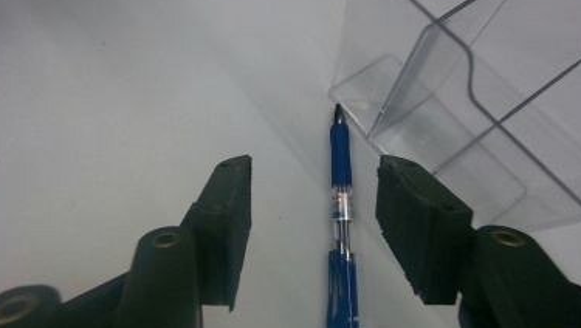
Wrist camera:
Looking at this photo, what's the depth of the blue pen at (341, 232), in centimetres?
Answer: ~18.8 cm
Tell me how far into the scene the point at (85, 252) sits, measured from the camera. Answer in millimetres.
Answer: ~186 mm
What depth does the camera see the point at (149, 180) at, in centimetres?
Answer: ~20.2 cm
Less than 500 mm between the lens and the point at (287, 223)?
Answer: Yes
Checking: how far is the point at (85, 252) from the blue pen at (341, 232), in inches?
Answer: ~5.7 in
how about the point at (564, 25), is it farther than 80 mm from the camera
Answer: Yes
